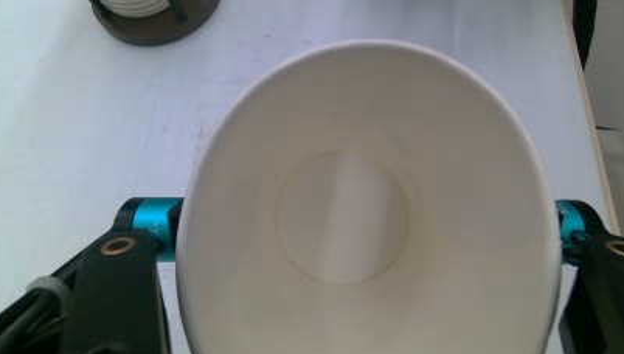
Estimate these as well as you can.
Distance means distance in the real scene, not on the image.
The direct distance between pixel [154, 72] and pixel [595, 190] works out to 32cm.
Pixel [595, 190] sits 20cm from the camera.
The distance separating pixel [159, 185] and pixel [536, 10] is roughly 31cm.
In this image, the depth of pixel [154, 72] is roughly 26cm.
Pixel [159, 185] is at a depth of 23cm.
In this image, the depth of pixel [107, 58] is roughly 27cm.
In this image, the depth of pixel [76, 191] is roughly 23cm.
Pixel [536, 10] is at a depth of 25cm.
